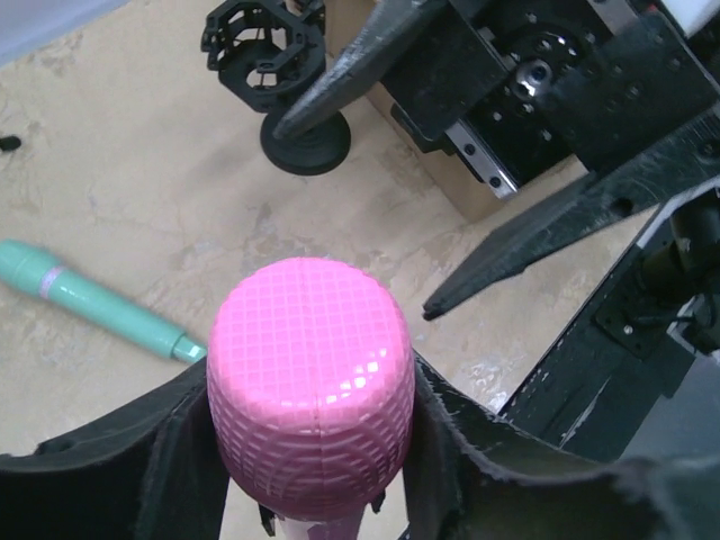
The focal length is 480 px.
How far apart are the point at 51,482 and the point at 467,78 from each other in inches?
8.24

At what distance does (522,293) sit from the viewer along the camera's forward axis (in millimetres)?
552

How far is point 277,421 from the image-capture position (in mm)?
85

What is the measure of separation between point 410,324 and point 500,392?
0.378ft

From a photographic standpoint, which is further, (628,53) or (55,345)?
(55,345)

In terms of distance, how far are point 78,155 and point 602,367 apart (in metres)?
0.629

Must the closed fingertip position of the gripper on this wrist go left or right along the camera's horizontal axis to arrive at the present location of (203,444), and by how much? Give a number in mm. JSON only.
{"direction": "left", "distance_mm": 20}

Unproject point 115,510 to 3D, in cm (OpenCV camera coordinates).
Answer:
(-3.1, 3.0, 5.9)

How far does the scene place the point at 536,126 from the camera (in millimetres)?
216

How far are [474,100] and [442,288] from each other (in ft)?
0.286

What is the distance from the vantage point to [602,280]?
0.574 m

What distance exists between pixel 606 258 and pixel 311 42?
1.387ft

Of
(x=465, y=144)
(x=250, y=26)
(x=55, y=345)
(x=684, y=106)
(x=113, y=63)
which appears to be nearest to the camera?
(x=684, y=106)

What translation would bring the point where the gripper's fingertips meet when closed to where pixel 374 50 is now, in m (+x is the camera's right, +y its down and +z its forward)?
(0.017, -0.104, 0.026)

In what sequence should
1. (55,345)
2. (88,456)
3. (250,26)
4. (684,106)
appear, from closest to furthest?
(88,456), (684,106), (250,26), (55,345)

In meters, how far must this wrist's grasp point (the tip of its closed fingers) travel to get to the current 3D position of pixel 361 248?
0.401

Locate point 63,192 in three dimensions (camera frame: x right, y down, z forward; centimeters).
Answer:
(-32.8, -8.5, 52.1)

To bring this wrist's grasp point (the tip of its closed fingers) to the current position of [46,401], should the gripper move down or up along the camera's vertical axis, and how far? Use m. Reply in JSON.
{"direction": "down", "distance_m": 0.096}

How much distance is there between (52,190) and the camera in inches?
20.53

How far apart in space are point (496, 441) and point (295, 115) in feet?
0.455

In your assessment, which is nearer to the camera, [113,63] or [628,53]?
[628,53]

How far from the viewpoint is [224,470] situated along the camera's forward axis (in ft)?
0.370

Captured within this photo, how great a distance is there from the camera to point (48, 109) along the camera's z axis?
56.3 centimetres

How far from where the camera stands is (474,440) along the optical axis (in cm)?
7.8

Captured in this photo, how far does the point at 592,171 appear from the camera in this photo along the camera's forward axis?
0.629ft

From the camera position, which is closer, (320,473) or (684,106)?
(320,473)

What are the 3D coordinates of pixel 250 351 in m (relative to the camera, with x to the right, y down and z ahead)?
(-0.021, 0.016, 0.092)
